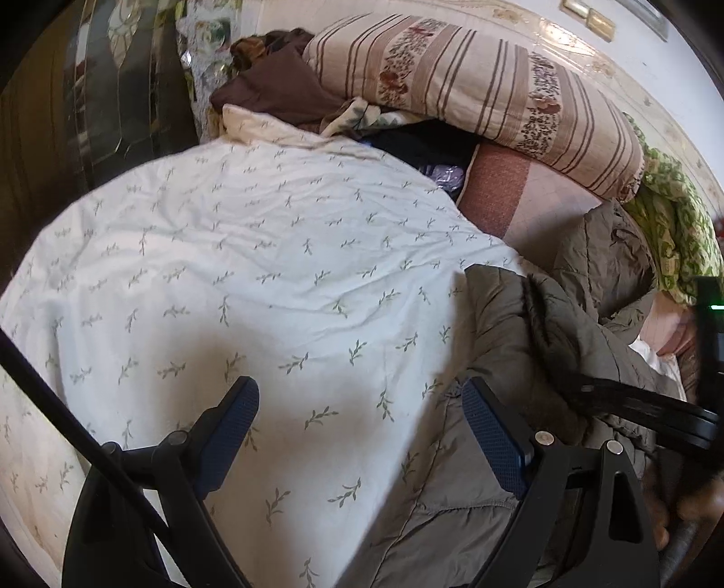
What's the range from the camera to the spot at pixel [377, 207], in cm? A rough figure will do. Roughly 40 cm from the viewpoint.
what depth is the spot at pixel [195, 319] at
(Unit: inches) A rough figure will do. The camera is 8 in from the spot at pixel [195, 319].
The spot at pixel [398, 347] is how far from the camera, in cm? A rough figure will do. The spot at pixel [398, 347] sits about 25 cm away.
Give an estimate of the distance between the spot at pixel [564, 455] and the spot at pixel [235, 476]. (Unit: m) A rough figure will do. roughly 0.18 m
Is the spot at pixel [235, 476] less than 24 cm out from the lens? Yes
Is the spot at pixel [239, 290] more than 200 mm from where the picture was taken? Yes
